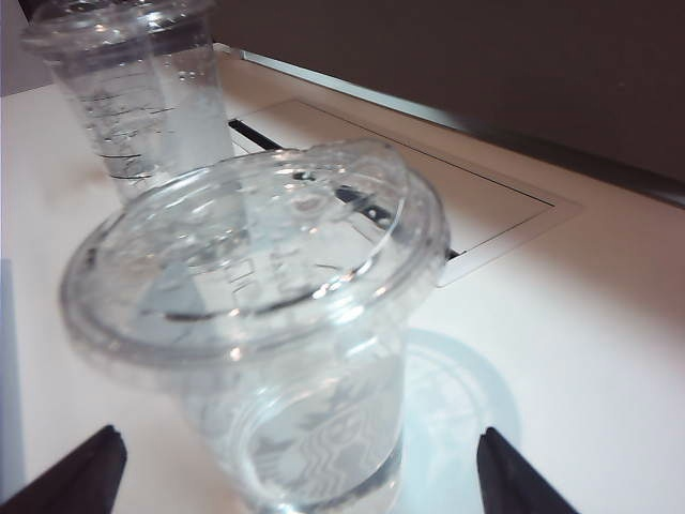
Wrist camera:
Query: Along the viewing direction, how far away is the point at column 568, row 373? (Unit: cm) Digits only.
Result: 20.8
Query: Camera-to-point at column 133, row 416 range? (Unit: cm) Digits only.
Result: 22.1
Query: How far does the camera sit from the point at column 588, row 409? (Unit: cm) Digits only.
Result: 19.2
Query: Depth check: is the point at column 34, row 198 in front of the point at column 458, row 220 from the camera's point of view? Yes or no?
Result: No
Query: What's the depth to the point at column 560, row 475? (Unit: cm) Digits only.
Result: 17.2
